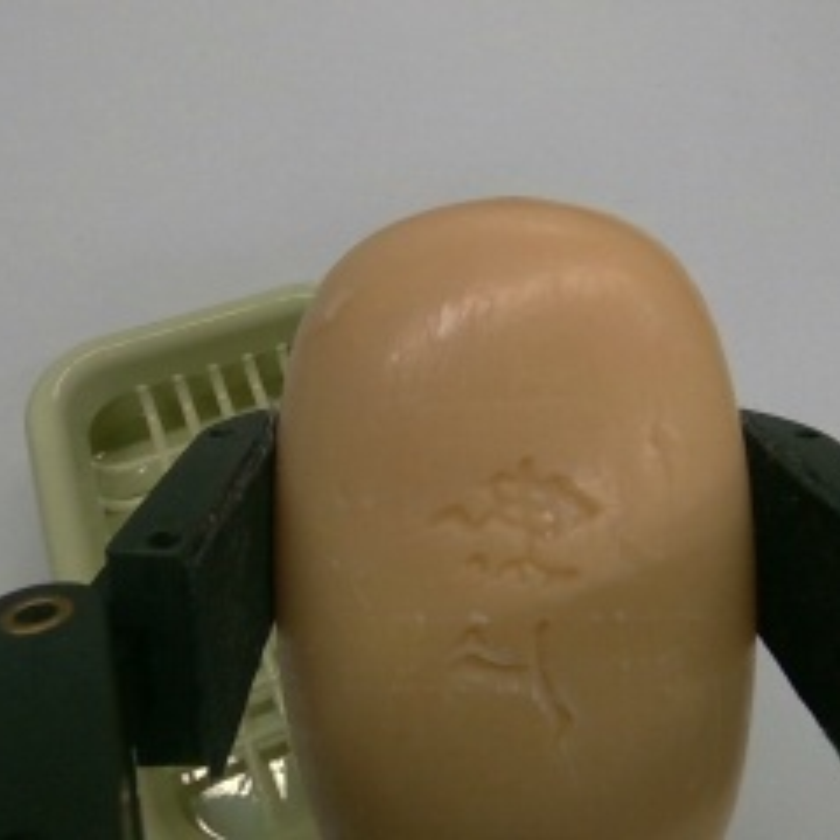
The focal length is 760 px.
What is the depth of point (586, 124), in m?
0.272
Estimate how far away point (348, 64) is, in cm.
27.9
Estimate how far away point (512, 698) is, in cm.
7.4
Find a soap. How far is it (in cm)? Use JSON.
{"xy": [512, 519], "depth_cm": 7.5}
